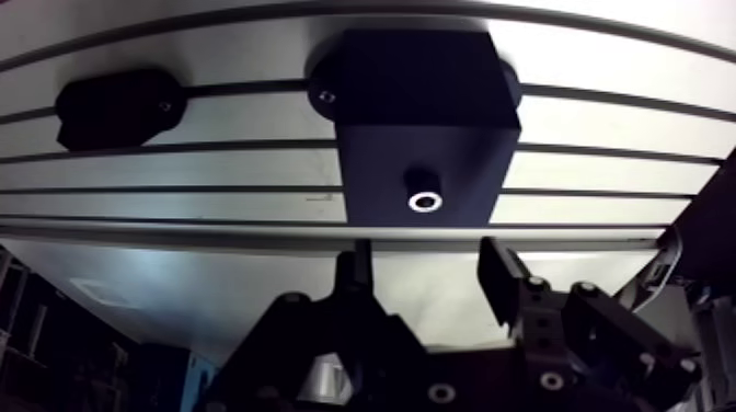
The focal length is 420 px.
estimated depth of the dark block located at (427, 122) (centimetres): 15.8
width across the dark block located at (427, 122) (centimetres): 7.3
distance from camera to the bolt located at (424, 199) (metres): 0.189
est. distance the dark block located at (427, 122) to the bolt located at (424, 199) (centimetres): 4.2
